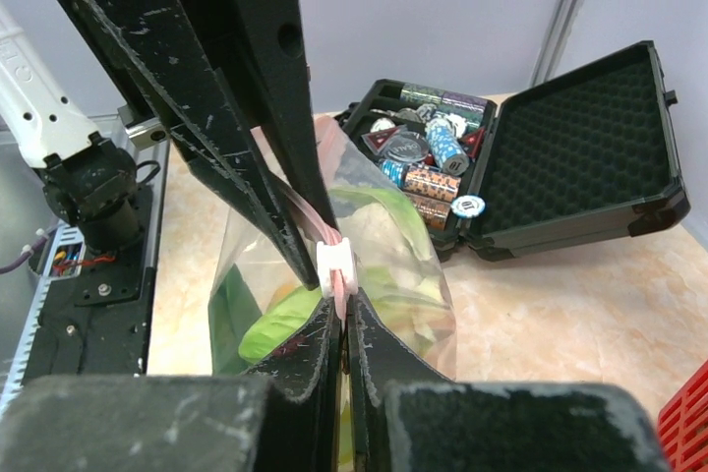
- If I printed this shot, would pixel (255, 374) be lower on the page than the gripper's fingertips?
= yes
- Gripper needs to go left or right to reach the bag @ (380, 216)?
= right
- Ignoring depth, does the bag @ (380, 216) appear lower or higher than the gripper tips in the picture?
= higher
